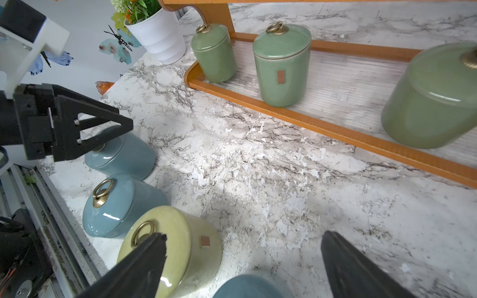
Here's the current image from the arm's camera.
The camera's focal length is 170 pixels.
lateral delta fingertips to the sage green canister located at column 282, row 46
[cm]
Right: 5.2 cm

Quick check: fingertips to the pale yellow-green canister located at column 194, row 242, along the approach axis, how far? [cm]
4.1 cm

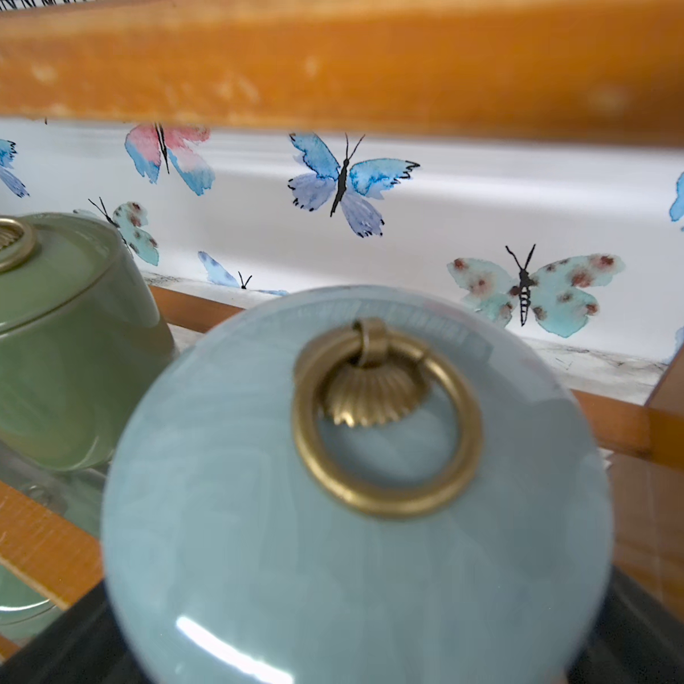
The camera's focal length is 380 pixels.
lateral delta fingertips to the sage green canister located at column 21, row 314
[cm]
Left: 10.3 cm

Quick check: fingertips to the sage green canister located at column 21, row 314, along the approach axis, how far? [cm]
4.5 cm

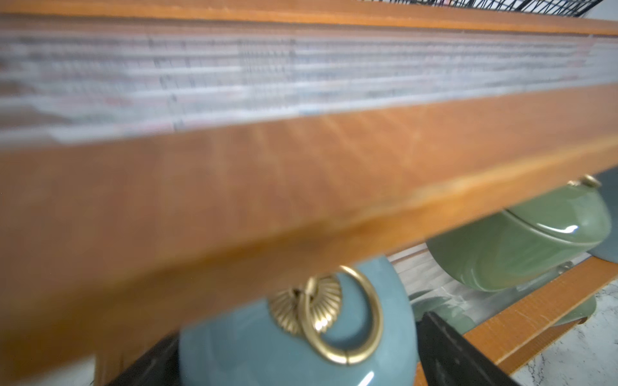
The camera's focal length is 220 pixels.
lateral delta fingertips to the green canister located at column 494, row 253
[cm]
Right: 11.4 cm

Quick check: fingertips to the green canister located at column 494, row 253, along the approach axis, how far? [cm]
4.4 cm

